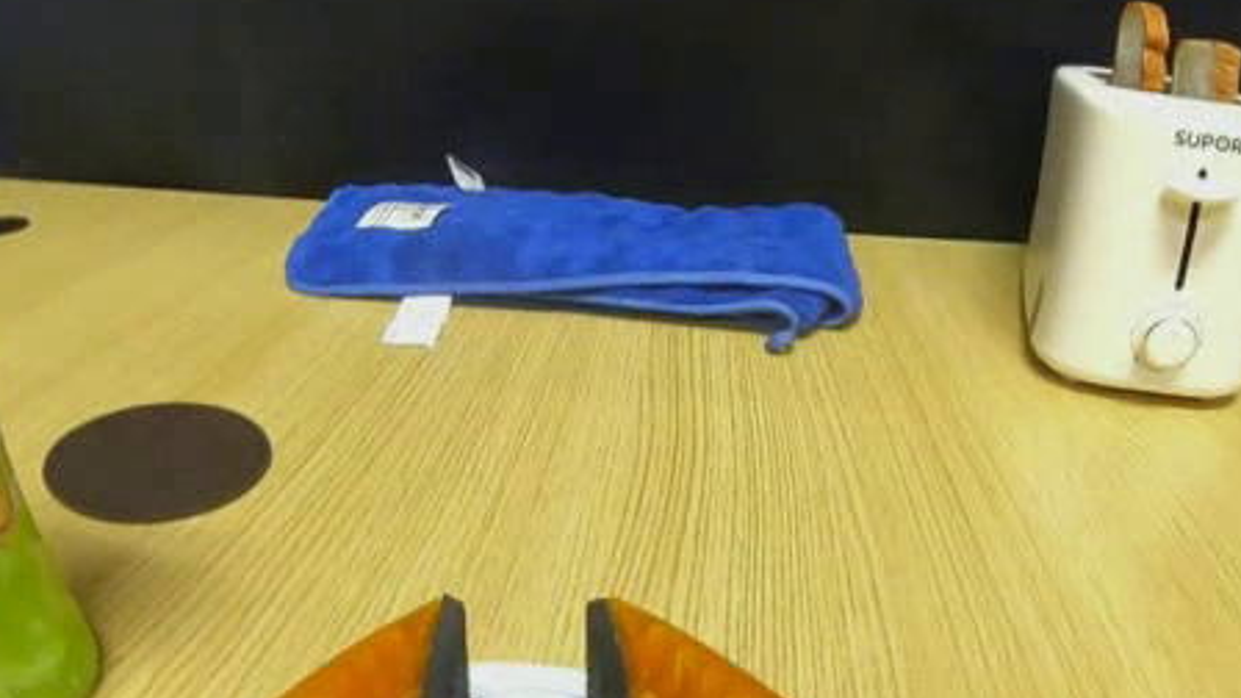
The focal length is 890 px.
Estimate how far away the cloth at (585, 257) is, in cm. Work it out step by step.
Real size: about 35.6 cm
Edge pixels: (289, 251), (854, 264)
Size in the image = sqrt((854 - 289)^2 + (264 - 251)^2) = 565 px
Distance = focal length * real size / size in the image = 890 * 35.6 / 565 = 56.1 cm
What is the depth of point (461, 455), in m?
0.343
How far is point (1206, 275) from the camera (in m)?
0.310
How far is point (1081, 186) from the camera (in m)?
0.357
